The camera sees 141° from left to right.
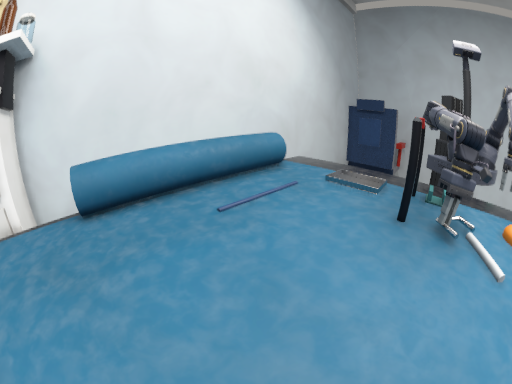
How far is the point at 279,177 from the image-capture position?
0.842m

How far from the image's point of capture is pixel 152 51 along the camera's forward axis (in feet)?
2.372

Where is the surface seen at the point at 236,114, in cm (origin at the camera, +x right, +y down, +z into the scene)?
(-11.2, -44.7, 114.1)

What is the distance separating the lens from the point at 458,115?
1.118 feet

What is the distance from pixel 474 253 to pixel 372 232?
0.285 m

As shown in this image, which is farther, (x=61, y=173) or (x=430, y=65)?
(x=430, y=65)

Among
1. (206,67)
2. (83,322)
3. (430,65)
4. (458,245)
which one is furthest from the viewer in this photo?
(430,65)

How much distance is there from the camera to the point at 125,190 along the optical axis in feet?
1.836

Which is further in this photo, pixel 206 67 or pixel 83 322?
pixel 206 67

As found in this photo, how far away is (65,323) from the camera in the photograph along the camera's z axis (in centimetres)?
17.4

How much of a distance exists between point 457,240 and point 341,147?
1.956 metres

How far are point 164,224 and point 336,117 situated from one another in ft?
6.467

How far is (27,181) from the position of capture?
484mm

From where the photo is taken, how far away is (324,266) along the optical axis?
0.334 meters

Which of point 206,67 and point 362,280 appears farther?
point 206,67

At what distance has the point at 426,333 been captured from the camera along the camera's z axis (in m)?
0.166

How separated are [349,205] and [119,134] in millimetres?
933

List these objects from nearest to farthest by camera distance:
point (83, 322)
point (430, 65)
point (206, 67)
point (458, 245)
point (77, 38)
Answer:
point (83, 322) → point (458, 245) → point (77, 38) → point (206, 67) → point (430, 65)

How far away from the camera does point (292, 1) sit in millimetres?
1151

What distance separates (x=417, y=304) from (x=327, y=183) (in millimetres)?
580

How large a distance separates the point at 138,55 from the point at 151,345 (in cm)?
102.5

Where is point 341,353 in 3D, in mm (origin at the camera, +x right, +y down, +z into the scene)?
(100, 189, 178)

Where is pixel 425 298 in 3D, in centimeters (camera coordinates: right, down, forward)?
(26.8, 16.9, 22.1)
